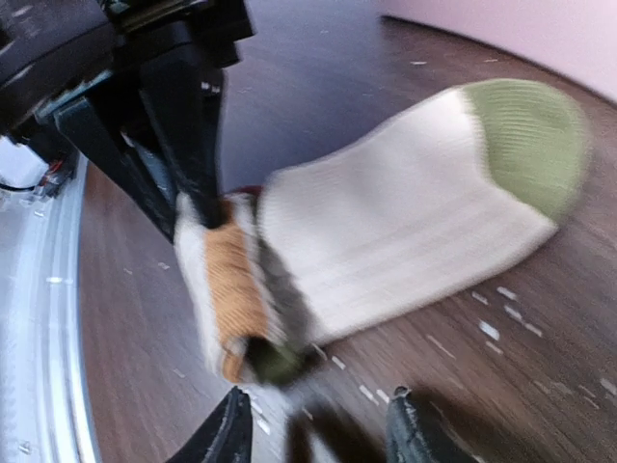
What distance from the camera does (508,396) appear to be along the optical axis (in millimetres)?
82

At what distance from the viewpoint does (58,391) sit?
0.152 metres

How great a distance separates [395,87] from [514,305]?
146mm

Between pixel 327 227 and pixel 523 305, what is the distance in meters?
0.083

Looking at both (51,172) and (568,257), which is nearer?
(568,257)

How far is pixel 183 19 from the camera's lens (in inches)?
3.89

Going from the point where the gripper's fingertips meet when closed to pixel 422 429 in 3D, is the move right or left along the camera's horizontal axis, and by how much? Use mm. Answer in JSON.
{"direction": "right", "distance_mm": 25}

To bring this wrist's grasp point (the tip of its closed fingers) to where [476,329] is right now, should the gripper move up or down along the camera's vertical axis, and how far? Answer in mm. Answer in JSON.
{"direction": "up", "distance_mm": 21}

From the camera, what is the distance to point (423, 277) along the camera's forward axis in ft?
0.375

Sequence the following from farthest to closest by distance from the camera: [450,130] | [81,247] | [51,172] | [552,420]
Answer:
1. [51,172]
2. [81,247]
3. [450,130]
4. [552,420]

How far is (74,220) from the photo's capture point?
26.4 cm

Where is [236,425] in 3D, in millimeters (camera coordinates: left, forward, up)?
(20, 72, -50)

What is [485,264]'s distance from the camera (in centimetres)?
10.8

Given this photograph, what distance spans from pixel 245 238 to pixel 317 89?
13.7 centimetres

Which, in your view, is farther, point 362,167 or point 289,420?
point 362,167

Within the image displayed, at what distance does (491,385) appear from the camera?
0.283ft

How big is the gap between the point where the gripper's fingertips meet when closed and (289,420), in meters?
0.022

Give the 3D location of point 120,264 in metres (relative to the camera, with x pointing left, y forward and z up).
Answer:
(0.130, 0.193, -0.024)

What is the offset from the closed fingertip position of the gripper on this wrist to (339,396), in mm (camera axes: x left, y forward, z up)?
(-8, 11, -4)

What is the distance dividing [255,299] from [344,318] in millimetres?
35

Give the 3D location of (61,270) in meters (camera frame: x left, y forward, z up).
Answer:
(0.220, 0.226, -0.036)

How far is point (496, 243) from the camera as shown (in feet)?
0.358

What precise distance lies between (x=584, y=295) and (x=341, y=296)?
9.2cm

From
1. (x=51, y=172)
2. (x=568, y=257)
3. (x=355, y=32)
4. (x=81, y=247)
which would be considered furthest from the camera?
(x=51, y=172)

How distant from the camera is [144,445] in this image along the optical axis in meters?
0.116

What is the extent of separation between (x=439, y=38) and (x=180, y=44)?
0.643ft
